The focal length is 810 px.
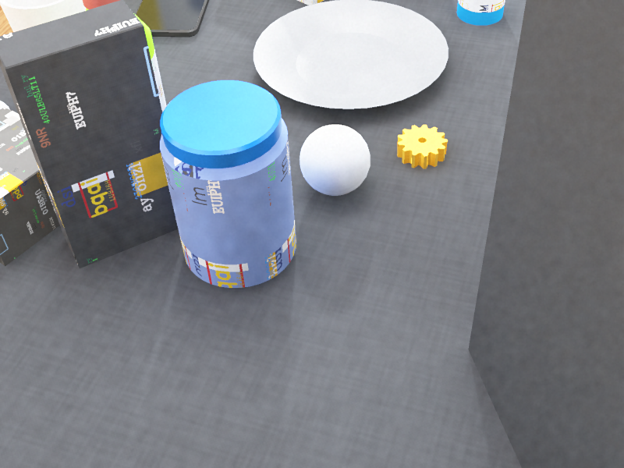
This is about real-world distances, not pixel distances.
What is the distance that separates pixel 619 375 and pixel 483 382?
19.2cm

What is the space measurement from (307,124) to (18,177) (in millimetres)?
256

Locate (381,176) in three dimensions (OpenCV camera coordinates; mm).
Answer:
(58, -48, 675)

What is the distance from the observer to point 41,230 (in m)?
0.635

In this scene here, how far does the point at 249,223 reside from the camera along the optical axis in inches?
21.43

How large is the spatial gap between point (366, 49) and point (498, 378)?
41.2cm

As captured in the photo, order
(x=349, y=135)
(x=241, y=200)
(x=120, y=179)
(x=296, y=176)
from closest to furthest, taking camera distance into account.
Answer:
(x=241, y=200) → (x=120, y=179) → (x=349, y=135) → (x=296, y=176)

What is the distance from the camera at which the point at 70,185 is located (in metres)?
0.562

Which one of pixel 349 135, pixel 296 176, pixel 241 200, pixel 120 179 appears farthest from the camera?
pixel 296 176

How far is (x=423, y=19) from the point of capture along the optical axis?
80.9cm

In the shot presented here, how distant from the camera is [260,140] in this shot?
1.669 ft

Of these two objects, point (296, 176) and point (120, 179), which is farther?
point (296, 176)

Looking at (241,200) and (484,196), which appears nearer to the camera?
(241,200)

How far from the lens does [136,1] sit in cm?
89.3

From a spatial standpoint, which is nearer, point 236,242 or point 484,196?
point 236,242

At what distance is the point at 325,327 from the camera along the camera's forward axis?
0.567m

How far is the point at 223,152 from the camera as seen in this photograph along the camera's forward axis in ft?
1.646

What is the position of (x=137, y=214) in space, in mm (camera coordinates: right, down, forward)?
(-132, -14, 610)

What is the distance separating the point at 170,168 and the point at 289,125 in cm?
22.2

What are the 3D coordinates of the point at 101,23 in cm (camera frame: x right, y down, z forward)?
(-13.5, -13.5, 51.6)

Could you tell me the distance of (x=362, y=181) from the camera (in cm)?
64.2

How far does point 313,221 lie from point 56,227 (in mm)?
206

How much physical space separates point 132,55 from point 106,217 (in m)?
0.132
